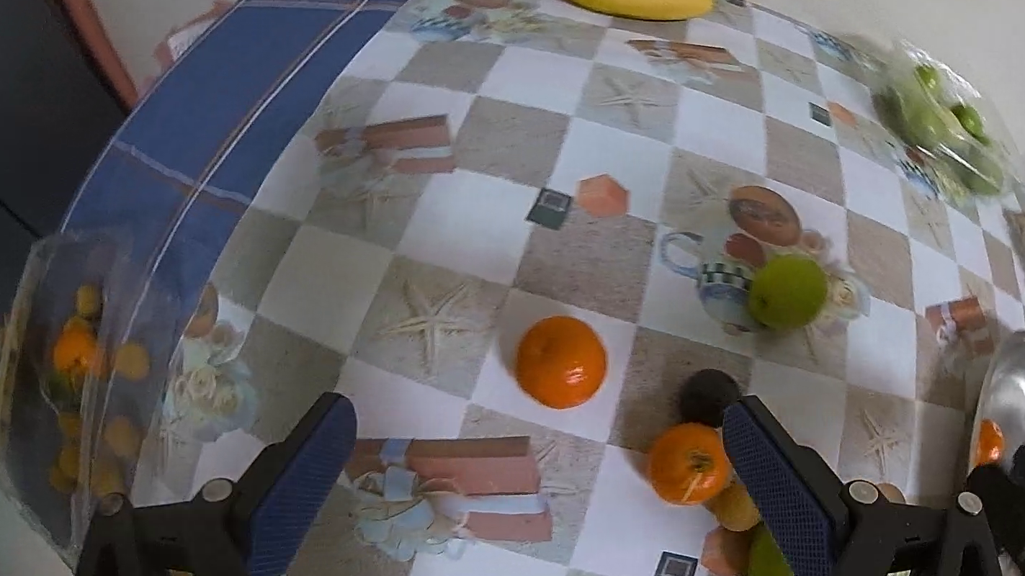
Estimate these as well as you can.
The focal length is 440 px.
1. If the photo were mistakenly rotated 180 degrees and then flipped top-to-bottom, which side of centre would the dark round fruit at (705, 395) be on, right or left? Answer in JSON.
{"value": "left"}
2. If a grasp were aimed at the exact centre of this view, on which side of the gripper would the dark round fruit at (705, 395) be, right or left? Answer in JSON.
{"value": "right"}
